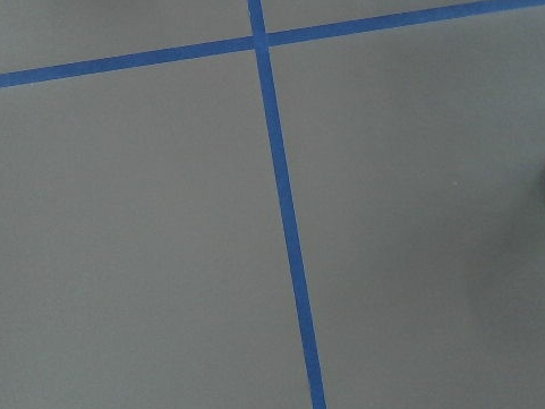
distance camera point (33, 98)
A rough figure will do. Spell it out. Thirty-seven centimetres
What depth does the camera see point (240, 321) at? A rough figure will do. Spell it out. Thirty-eight centimetres
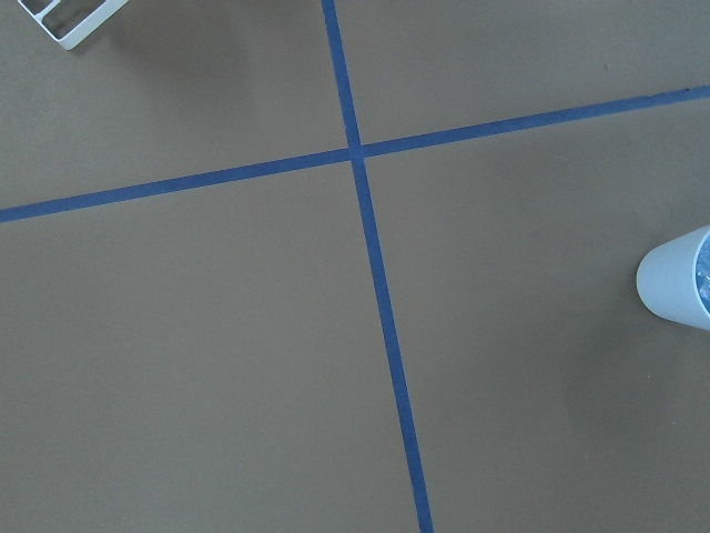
distance camera point (10, 350)
A rough figure will do. Spell it out. Thirty-eight centimetres
What depth does the camera see point (115, 420) at? A rough figure will do. Spell it out. Thirty-eight centimetres
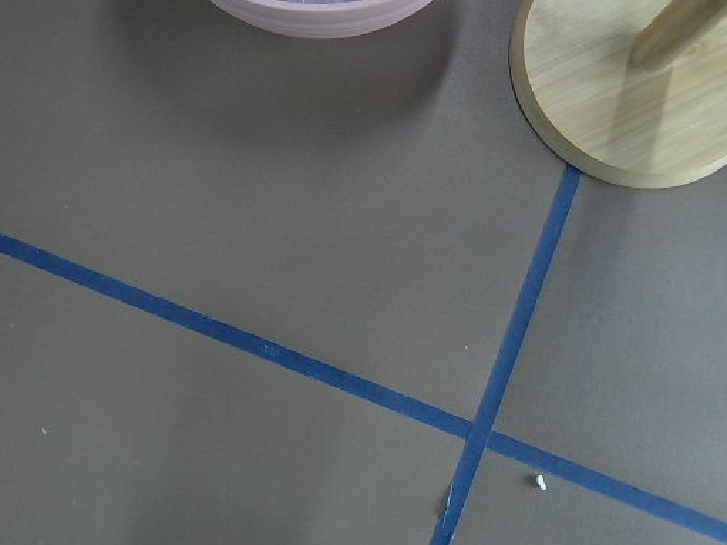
distance camera point (441, 171)
A rough figure will do. Spell it out. Thirty-seven centimetres
What depth does the camera see point (662, 114) at? A rough figure will do. Spell it out. Thirty-seven centimetres
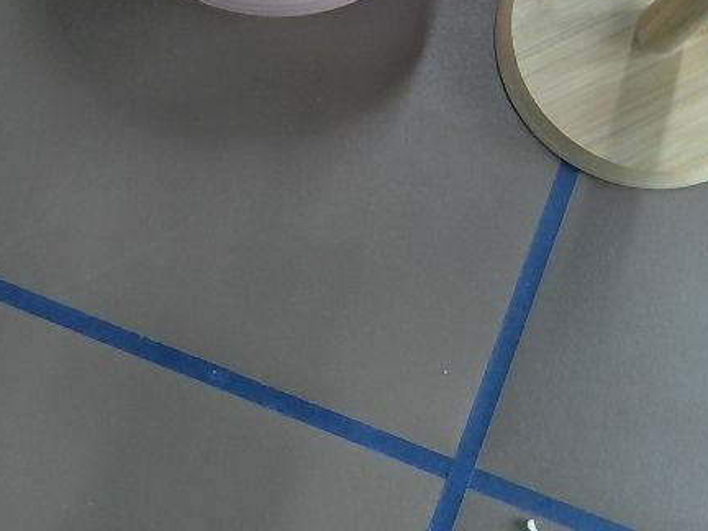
distance camera point (61, 263)
A rough figure will do. Spell it out. Thirty-six centimetres
What depth does the camera see point (376, 53) at? A rough figure will do. Spell it out. Thirty-eight centimetres
